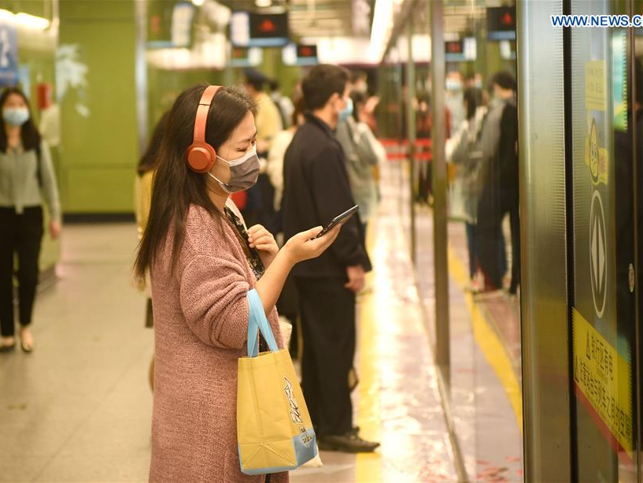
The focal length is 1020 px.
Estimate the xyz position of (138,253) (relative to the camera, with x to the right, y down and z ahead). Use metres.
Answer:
(-0.43, 0.03, 2.40)

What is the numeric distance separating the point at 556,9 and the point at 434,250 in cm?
438

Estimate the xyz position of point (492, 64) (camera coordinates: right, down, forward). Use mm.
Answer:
(615, -638, 3671)

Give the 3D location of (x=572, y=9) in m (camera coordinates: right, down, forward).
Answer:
(0.55, -0.51, 2.24)

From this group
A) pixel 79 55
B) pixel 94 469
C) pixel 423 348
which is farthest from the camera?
pixel 79 55

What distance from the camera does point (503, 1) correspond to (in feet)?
9.88

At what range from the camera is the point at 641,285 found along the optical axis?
2.11 metres

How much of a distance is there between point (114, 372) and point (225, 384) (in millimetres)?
4499

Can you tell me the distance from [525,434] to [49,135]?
8.97 meters

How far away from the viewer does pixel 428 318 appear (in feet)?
26.8

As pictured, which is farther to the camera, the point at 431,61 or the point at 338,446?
the point at 431,61

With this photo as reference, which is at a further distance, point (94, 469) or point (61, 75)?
point (61, 75)

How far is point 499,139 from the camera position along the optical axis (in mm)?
3307

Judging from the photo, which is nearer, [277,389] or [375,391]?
[277,389]

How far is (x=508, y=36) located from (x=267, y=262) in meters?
0.97

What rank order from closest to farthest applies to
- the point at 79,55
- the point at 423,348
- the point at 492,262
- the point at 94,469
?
the point at 492,262 < the point at 94,469 < the point at 423,348 < the point at 79,55

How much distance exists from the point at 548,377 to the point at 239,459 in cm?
73

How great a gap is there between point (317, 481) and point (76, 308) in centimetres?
495

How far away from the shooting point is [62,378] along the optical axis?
21.2 ft

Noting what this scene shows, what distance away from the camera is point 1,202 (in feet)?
23.3

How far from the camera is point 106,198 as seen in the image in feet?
52.7

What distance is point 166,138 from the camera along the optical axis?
240cm

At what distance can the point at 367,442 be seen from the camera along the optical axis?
490 centimetres
